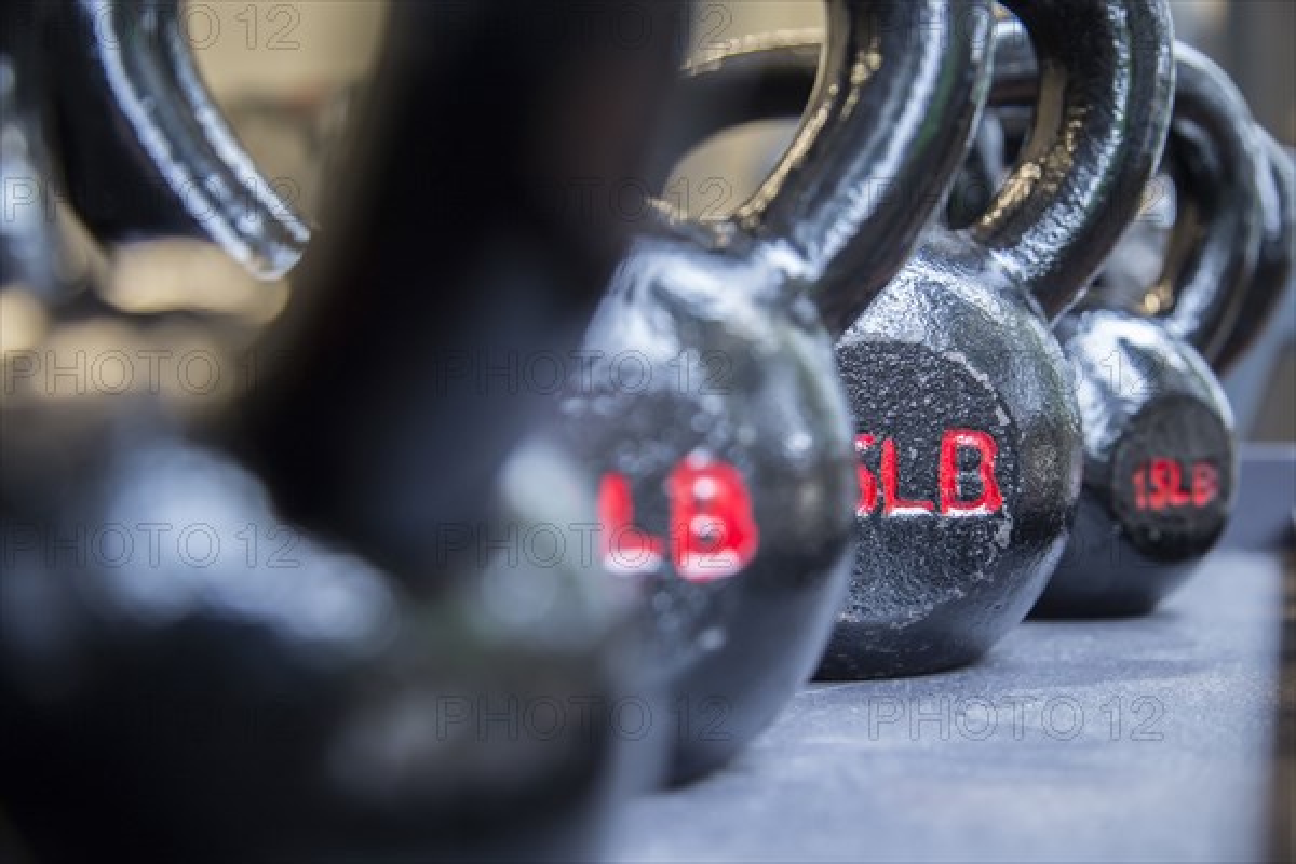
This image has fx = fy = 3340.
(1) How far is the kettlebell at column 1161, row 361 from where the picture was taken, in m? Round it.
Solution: Estimated at 1.2 m.
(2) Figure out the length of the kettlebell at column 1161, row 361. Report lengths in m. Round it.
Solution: My estimate is 0.2 m.
